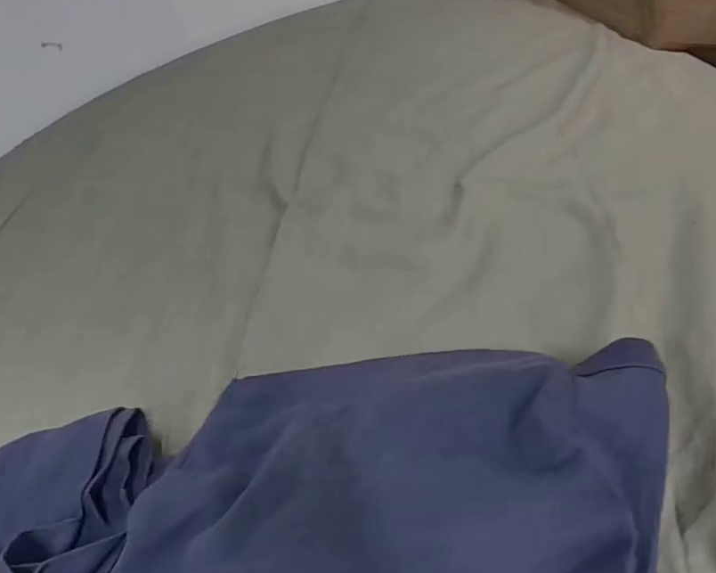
depth check: the point at column 493, row 196 vs the point at column 214, row 76, which is farther Answer: the point at column 214, row 76
Assess if the point at column 264, row 211 is at a larger distance from the camera than the point at column 447, row 388. Yes or no? Answer: Yes.
Distance of the point at column 92, row 175 from the lens? A rough figure will do. Answer: Roughly 61 centimeters.
Find the depth of the point at column 54, row 333. A rough figure will do. Answer: Maybe 37 centimeters.
The point at column 516, row 258 is how far from the camera? A rough figure will do. Answer: That's 30 centimeters.
